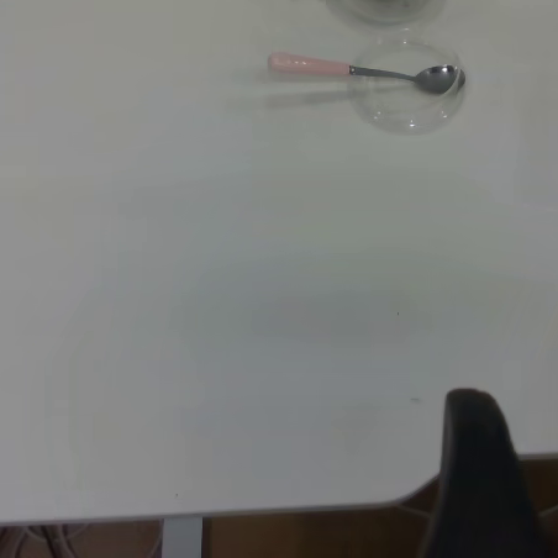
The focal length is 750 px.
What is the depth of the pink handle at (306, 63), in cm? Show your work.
Physical size ≈ 6.3 cm
Edge pixels: (268, 61), (348, 67)
Apparent size = √((348 - 268)² + (67 - 61)²) = 80 px
Depth = focal length · physical size / apparent size = 750 · 6.3 / 80 = 59.1 cm
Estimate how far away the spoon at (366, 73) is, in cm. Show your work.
Physical size ≈ 15.2 cm
Edge pixels: (269, 66), (464, 81)
Apparent size = √((464 - 269)² + (81 - 66)²) = 196 px
Depth = focal length · physical size / apparent size = 750 · 15.2 / 196 = 58.2 cm
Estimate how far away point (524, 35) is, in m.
0.604
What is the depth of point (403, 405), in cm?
47.7
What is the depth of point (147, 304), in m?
0.509
